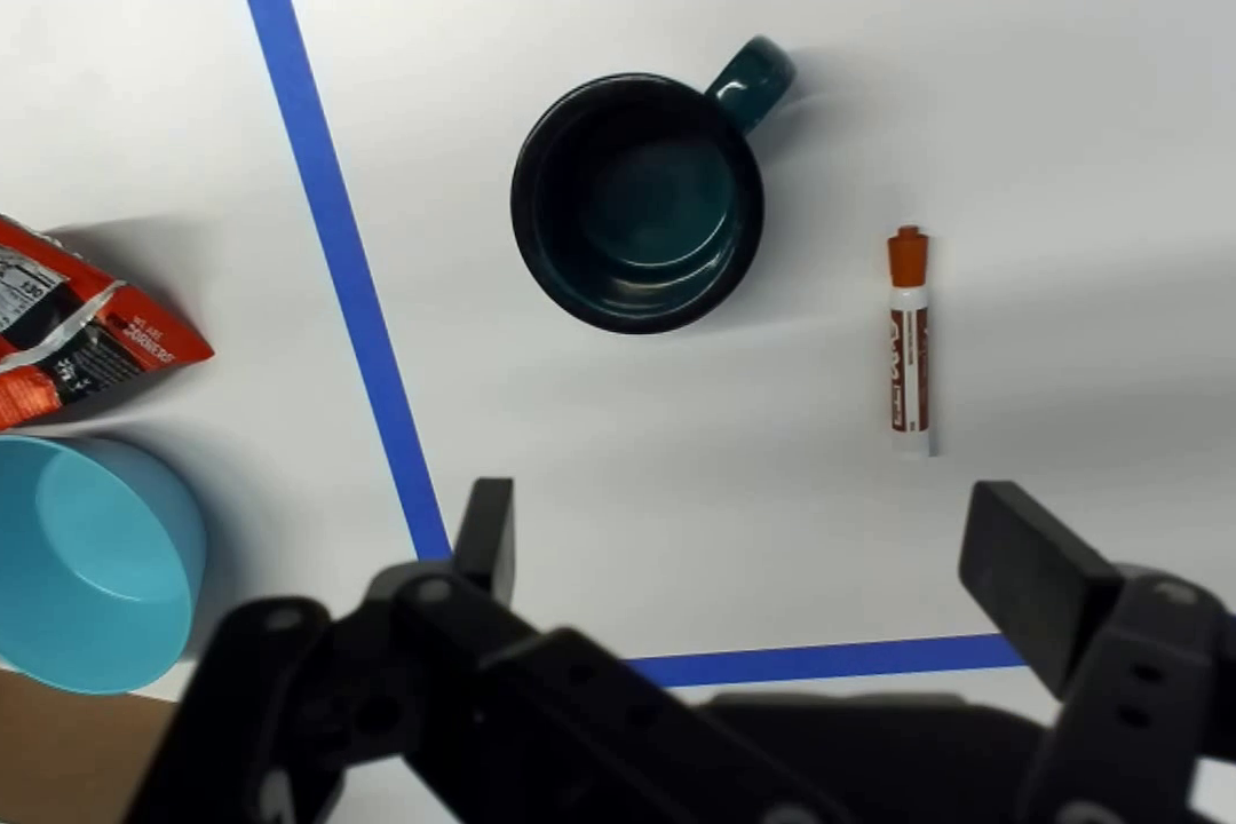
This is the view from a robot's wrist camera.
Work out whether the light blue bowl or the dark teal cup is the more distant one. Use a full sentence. As for the light blue bowl and the dark teal cup, the farther away is the light blue bowl.
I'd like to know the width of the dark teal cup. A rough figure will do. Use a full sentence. The true width of the dark teal cup is 10 cm.
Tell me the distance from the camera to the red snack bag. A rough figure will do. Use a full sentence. The distance from the camera to the red snack bag is 44 cm.
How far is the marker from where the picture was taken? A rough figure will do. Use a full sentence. The marker has a depth from the camera of 42 cm.
